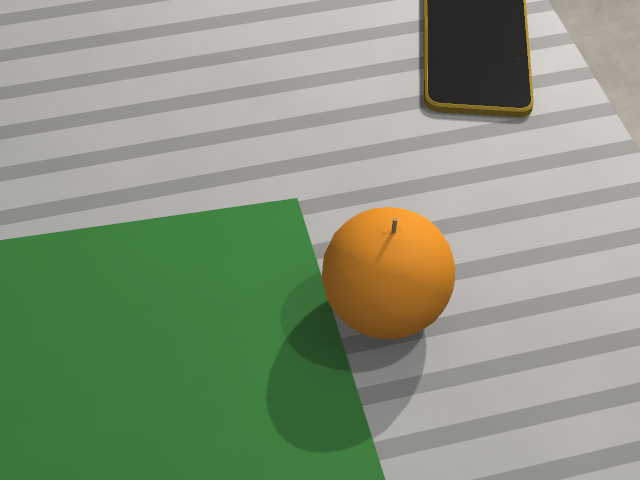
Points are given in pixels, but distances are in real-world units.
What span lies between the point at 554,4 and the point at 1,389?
1400 millimetres

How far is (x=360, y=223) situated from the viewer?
84.4cm

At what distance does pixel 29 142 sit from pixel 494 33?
322 millimetres

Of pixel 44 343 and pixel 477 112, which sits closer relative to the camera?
pixel 44 343

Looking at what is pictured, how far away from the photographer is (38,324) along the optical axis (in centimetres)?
86.8

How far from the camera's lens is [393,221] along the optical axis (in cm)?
82.7

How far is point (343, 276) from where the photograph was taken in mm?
834

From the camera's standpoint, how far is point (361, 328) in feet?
2.774

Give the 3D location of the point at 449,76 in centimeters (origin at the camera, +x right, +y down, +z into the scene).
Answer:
(8.6, -10.8, 101.3)

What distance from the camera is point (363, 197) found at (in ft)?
3.109

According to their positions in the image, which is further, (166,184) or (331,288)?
(166,184)

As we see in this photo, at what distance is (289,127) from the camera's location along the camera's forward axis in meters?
0.986

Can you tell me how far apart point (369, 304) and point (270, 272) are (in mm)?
93

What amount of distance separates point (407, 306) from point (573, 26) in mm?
1302

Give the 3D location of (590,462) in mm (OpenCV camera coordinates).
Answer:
(146, 120, 826)

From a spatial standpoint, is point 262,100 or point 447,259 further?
point 262,100

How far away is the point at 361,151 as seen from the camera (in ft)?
3.197

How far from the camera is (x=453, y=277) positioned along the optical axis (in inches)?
33.45

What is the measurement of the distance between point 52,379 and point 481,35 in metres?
0.391

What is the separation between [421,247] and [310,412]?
0.356 ft

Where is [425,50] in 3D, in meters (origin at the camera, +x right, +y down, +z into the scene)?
(0.071, -0.128, 1.031)
